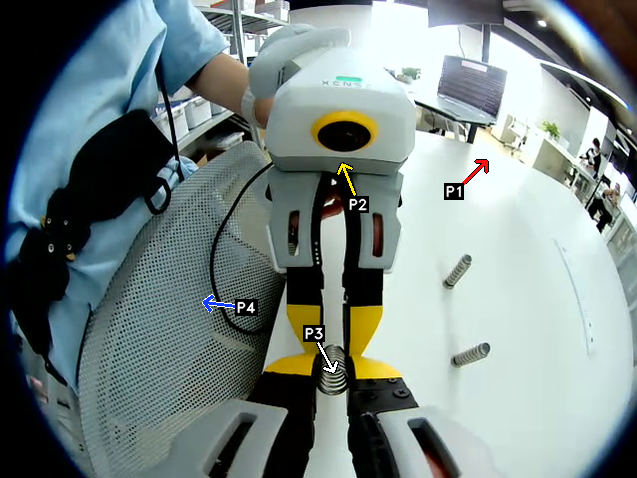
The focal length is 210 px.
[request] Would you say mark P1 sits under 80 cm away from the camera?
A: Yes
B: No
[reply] A
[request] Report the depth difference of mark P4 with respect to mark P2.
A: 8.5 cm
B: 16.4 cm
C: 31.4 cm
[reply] A
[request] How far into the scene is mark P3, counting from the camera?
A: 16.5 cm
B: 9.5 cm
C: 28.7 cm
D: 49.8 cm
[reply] B
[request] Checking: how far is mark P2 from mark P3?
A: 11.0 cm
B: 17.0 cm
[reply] A
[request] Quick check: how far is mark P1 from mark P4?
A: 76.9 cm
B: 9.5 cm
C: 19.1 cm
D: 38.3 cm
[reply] A
